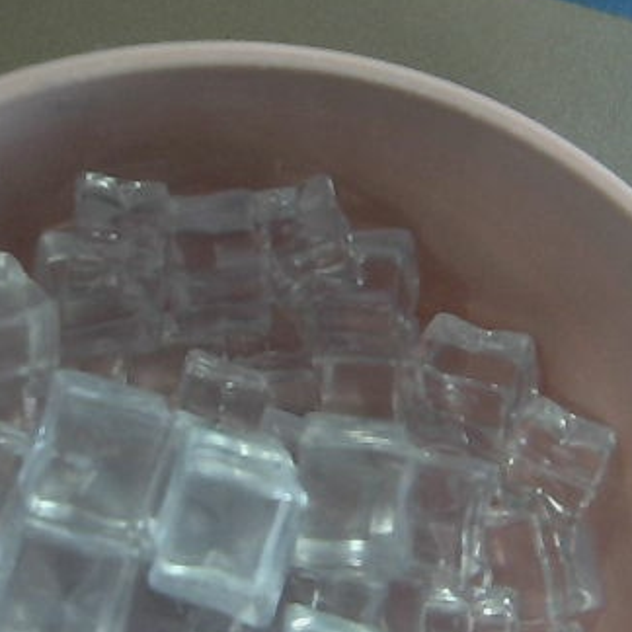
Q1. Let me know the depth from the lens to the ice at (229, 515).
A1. 156 millimetres

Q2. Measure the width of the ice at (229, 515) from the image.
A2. 24 millimetres

